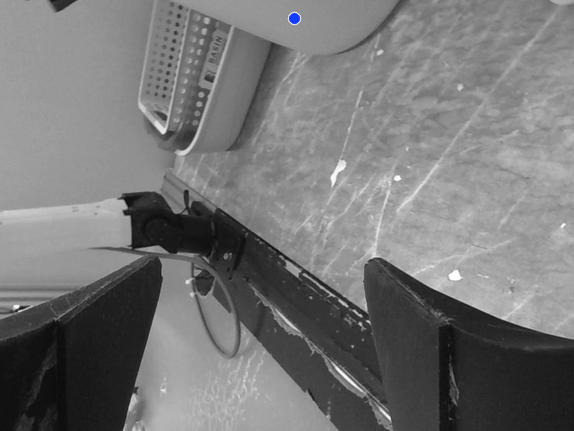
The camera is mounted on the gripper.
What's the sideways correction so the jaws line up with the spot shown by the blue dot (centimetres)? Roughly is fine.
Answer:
2 centimetres right
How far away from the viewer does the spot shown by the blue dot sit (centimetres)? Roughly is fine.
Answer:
About 38 centimetres
